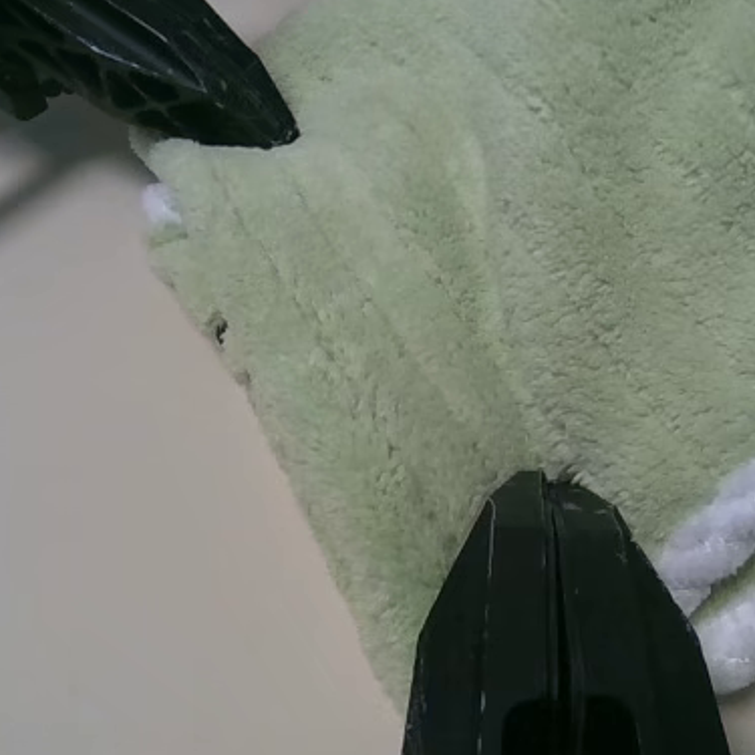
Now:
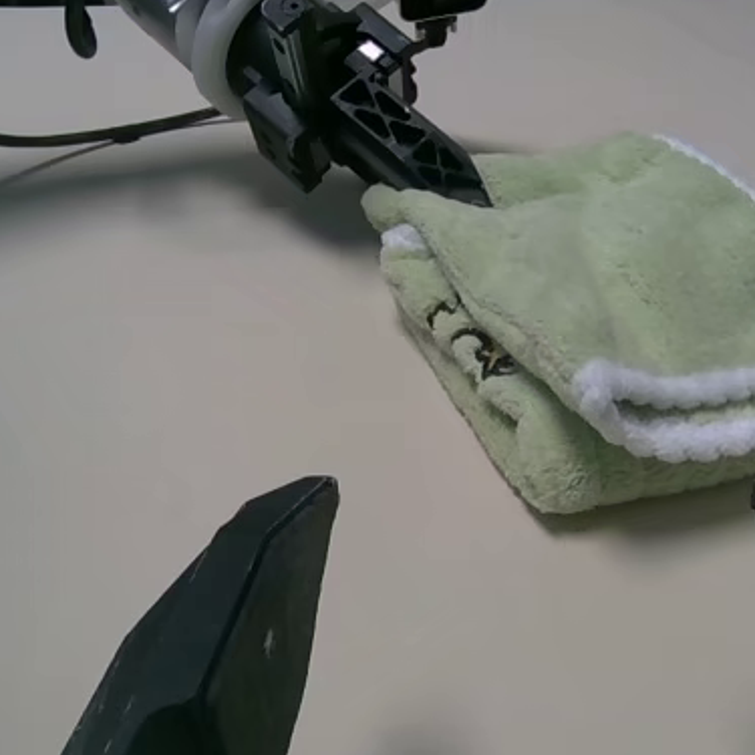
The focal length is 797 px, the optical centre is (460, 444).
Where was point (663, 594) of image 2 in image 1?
out of view
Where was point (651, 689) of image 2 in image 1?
out of view
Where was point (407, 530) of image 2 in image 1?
out of view
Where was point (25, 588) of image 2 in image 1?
out of view
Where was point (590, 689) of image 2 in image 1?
out of view
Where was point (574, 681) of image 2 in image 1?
out of view
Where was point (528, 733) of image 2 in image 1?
out of view
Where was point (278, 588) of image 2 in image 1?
on the gripper
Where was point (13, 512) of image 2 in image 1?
out of view
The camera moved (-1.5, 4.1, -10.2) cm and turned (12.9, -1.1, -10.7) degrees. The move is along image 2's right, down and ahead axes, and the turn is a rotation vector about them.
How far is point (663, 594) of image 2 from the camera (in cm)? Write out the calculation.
In image 1: out of view, so can't triangulate
Depth by eye ~ 19.0 cm
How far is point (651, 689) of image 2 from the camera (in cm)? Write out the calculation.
In image 1: out of view, so can't triangulate
Depth by eye ~ 17.0 cm
